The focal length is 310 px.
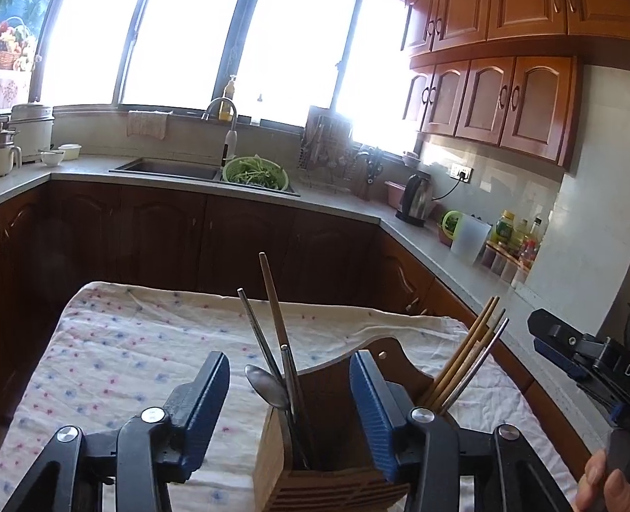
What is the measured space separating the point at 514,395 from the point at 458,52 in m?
1.39

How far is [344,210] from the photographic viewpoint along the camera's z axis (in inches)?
48.84

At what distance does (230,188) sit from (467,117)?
106.1 centimetres

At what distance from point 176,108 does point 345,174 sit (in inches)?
40.83

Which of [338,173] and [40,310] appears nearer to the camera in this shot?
[40,310]

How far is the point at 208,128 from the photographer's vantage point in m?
1.45

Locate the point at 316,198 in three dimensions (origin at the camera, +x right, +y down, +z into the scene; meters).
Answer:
(0.010, -0.247, 1.302)

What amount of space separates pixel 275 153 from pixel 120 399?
1496 millimetres

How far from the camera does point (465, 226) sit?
3.309 ft

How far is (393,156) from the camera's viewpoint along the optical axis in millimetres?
1885

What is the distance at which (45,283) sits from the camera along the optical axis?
0.95 meters

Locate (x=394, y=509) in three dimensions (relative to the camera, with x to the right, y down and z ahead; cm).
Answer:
(9.3, 26.2, 23.3)

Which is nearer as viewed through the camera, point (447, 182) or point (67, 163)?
point (67, 163)

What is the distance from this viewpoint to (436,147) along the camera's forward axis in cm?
181.1

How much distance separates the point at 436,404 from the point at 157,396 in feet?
0.97

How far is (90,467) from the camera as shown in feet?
0.16

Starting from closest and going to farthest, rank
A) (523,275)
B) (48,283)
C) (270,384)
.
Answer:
(270,384)
(523,275)
(48,283)

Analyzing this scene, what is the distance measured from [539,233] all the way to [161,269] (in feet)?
5.14

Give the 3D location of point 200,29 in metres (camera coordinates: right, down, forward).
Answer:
(-0.631, -1.376, 1.369)

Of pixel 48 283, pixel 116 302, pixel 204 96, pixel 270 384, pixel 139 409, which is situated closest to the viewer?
pixel 270 384

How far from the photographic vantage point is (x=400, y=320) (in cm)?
58.0

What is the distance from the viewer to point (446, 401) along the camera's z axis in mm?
224

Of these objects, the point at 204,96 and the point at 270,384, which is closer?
the point at 270,384
